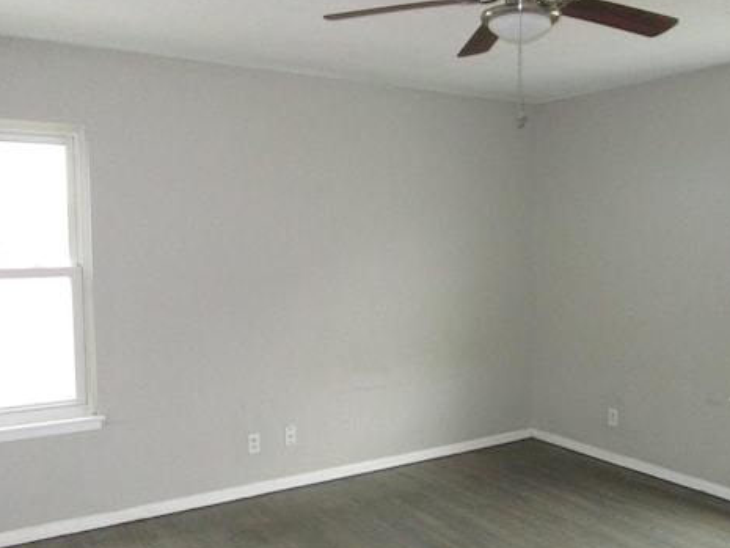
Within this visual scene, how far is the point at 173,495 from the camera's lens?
3.71 meters

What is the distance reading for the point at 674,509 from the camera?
3.60 metres

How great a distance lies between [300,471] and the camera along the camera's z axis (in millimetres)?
4095

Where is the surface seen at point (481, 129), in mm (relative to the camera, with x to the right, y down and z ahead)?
(817, -1010, 4701)

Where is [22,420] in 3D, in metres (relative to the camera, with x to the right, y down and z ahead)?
(-1.70, 0.73, 3.41)

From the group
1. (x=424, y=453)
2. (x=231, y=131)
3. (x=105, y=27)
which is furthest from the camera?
(x=424, y=453)

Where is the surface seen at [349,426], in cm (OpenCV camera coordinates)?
(-10, 97, 425)

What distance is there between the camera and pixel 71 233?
3513 millimetres

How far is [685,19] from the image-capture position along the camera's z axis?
2930mm

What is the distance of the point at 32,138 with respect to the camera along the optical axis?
342 centimetres

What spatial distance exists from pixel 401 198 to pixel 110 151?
1767 millimetres

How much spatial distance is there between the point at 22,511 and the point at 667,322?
3.71 metres

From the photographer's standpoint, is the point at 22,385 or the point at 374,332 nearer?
the point at 22,385

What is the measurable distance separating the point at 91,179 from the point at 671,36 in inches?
116

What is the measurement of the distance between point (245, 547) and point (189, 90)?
7.80 feet

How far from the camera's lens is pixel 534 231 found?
4.98 metres

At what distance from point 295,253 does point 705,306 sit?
7.96ft

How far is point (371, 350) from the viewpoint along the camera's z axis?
14.1ft

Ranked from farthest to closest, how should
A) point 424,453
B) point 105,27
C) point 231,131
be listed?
point 424,453 → point 231,131 → point 105,27

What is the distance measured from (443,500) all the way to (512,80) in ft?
8.47

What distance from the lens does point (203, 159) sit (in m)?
3.73

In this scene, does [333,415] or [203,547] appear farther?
[333,415]
